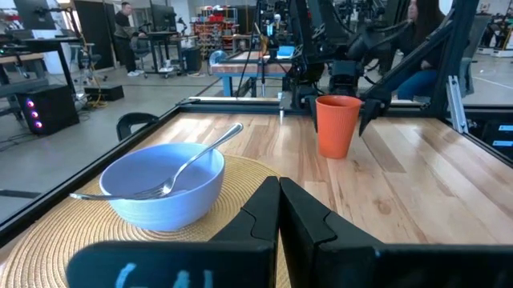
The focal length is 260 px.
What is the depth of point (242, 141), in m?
0.632
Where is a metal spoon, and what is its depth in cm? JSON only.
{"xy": [163, 187], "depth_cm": 37.9}
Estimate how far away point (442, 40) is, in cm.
65.2
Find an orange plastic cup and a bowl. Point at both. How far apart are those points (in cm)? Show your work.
Orange plastic cup: at (341, 109), depth ≈ 47.7 cm
Bowl: at (145, 167), depth ≈ 39.5 cm
Difference across the image ≈ 33.9 cm
Depth difference = 47.7 − 39.5 = 8.2 cm
Straight-line distance = √(difference across the image² + depth difference²) = √(33.9² + 8.2²) = 34.9 cm
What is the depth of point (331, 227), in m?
0.065
